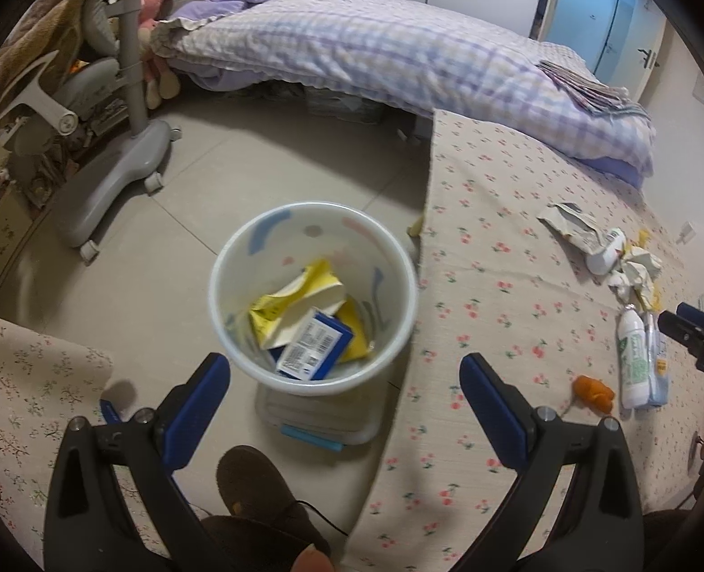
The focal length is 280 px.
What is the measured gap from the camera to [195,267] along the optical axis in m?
0.577

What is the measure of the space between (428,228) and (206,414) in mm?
250

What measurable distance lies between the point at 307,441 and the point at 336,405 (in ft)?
0.210

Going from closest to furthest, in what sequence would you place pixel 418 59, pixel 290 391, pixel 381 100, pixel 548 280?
pixel 290 391 < pixel 548 280 < pixel 418 59 < pixel 381 100

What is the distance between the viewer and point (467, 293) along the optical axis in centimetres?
23.1

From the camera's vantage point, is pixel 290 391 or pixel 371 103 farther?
pixel 371 103

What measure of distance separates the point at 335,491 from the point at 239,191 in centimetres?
74.5

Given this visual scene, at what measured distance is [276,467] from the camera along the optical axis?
0.408 meters

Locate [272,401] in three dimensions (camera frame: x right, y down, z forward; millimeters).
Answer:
(-109, 162, 352)

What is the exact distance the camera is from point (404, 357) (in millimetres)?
499

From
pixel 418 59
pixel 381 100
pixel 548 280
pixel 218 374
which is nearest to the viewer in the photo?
pixel 218 374

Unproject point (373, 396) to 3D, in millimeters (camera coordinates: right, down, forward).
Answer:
(30, 153, 363)

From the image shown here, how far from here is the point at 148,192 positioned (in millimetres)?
684

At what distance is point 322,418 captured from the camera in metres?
0.347

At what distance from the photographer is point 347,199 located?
2.257ft

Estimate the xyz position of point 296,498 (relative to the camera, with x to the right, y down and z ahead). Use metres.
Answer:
(-0.096, 0.383, 0.384)

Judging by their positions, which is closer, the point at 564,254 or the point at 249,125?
the point at 564,254

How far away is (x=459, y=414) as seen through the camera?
18.4 centimetres

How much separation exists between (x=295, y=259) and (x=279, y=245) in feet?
0.141

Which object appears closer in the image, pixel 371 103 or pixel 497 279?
pixel 497 279

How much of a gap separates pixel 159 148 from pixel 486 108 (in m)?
0.940

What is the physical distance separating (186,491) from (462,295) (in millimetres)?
593

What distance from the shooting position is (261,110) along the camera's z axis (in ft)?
2.920
